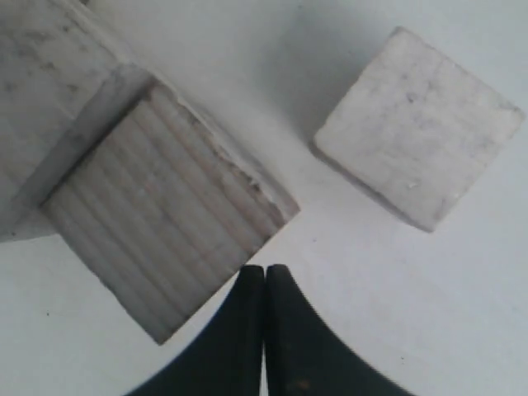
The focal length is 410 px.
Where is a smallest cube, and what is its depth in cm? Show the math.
Pixel: (418, 137)
Edge pixels: (356, 80), (478, 175)
Span in pixels = √((478 - 356)² + (175 - 80)²) = 155 px
True span ≈ 4.0 cm
Depth = focal length × true span / span in pixels = 410 × 4.0 / 155 = 10.6 cm
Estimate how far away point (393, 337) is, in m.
0.15
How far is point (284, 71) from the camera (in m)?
0.15
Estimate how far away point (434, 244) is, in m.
0.14
